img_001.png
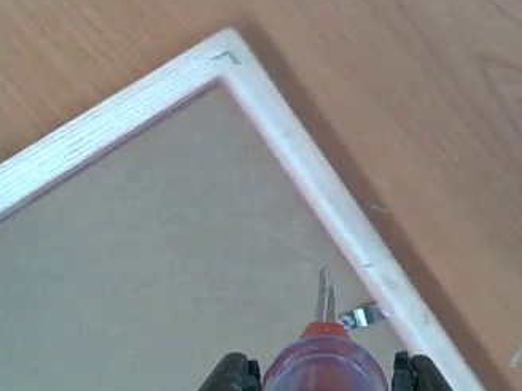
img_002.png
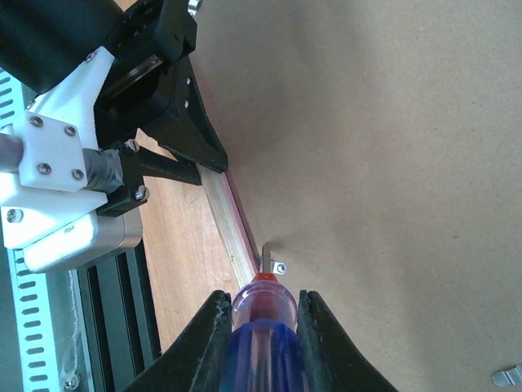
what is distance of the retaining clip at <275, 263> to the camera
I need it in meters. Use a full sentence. In camera coordinates, the retaining clip at <275, 263> has a depth of 0.218 m.
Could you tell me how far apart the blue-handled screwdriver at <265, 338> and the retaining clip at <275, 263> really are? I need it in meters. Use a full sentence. Between the blue-handled screwdriver at <265, 338> and the retaining clip at <275, 263>, the distance is 0.148 m.
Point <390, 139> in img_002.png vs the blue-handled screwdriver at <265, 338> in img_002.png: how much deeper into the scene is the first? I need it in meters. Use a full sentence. The camera's distance to point <390, 139> in img_002.png is greater than its distance to the blue-handled screwdriver at <265, 338> in img_002.png by 0.133 m.
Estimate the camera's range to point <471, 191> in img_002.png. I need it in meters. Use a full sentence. Relative to the camera, point <471, 191> in img_002.png sits at a depth of 0.191 m.
